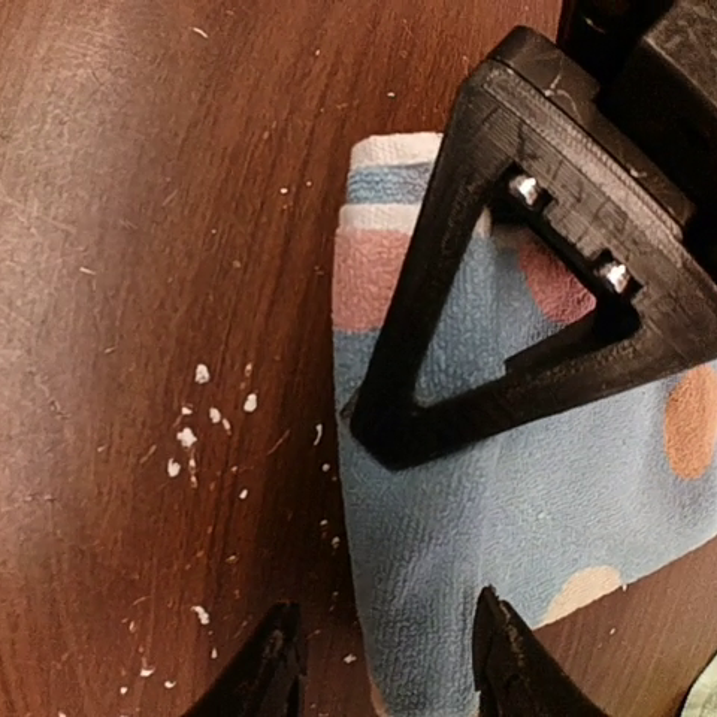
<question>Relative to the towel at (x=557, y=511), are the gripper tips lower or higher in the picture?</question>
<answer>lower</answer>
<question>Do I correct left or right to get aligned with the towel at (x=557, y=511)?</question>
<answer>right</answer>
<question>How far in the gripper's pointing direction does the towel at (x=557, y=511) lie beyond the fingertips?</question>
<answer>4.6 cm</answer>
